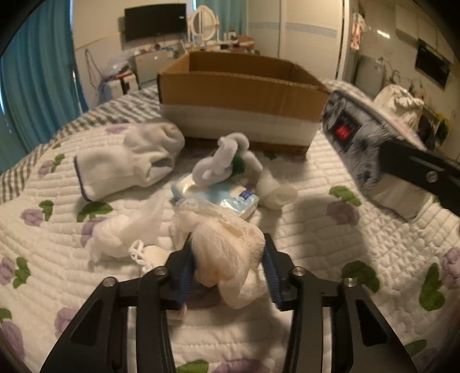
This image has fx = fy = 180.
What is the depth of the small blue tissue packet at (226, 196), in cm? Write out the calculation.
True size ≈ 8.1 cm
Edges: (176, 182), (257, 205)
Size in the image = √((257 - 176)² + (205 - 182)²) = 84 px
Distance = focal length · true size / size in the image = 180 · 8.1 / 84 = 17.4 cm
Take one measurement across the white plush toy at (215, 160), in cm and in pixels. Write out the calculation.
True size ≈ 5.6 cm
Edges: (195, 166), (250, 151)
Size in the image = √((250 - 195)² + (166 - 151)²) = 57 px
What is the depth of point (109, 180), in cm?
15.5
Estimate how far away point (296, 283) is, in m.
0.069
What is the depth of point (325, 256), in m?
0.138
